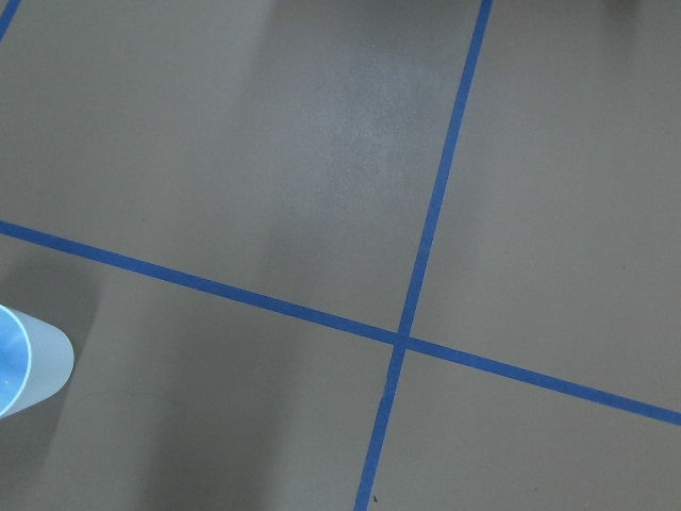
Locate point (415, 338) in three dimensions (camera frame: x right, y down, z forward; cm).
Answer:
(6.0, 6.8, 39.5)

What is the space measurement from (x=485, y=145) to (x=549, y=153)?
0.191ft

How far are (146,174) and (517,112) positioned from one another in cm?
32.6

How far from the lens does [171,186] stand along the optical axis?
402 millimetres

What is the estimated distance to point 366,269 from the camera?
402mm

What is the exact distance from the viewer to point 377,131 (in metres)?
0.426

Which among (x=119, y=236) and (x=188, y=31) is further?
(x=188, y=31)

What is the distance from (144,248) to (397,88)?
0.255 meters

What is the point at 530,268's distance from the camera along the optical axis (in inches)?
16.30

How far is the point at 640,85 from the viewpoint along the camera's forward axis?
45.6 centimetres

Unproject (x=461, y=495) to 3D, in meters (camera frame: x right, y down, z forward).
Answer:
(0.092, 0.185, 0.376)

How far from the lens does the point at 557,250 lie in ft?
1.375

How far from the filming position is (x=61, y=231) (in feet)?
1.272

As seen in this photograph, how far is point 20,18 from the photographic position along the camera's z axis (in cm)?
41.8

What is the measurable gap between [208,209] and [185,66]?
129 millimetres

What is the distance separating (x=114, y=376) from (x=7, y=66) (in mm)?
275

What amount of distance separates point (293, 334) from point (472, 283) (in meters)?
0.154

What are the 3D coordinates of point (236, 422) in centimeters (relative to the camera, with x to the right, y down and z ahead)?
(-7.9, 12.8, 37.2)

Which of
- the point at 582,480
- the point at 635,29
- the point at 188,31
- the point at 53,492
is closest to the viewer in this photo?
the point at 53,492

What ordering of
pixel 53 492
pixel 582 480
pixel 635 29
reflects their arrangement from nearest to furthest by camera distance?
pixel 53 492, pixel 582 480, pixel 635 29

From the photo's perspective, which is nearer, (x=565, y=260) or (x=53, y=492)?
(x=53, y=492)

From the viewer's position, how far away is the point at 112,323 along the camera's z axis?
378 mm

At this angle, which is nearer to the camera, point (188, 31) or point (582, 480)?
point (582, 480)
